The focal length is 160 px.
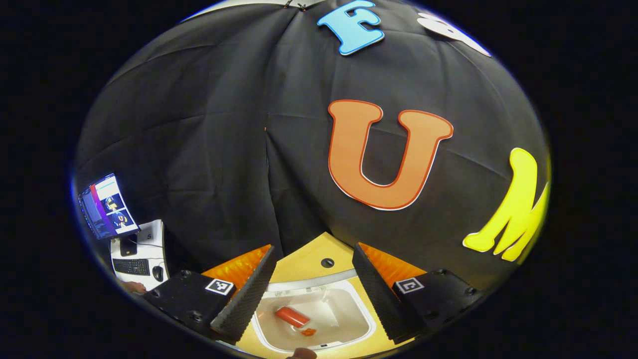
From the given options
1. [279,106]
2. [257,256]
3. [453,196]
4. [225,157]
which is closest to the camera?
[257,256]

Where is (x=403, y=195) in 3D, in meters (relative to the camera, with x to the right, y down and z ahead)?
(0.201, 0.030, 0.332)

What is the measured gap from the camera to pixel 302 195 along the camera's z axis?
1.906 ft

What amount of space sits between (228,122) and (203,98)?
17.7 centimetres

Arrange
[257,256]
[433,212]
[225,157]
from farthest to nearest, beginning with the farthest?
[225,157]
[433,212]
[257,256]

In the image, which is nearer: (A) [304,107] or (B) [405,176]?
(B) [405,176]

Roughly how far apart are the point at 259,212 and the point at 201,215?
0.311 meters

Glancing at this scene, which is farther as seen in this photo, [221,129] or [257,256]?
[221,129]

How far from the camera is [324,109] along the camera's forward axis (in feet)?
1.322

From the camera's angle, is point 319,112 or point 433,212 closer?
point 433,212

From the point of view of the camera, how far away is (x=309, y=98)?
421mm

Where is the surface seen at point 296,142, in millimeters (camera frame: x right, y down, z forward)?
(-70, -153, 500)

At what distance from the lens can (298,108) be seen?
456 mm

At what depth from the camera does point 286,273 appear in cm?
58.5

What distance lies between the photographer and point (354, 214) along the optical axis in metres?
0.446

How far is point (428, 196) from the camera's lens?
292 mm

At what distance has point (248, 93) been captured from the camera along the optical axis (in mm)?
495

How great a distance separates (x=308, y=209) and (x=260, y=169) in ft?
0.924

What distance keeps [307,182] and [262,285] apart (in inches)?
17.38

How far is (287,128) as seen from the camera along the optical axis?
0.507 metres

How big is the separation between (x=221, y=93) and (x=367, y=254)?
27.87 inches

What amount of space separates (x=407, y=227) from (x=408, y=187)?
0.121 m

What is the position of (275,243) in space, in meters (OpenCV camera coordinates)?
(-0.245, 0.390, 0.844)
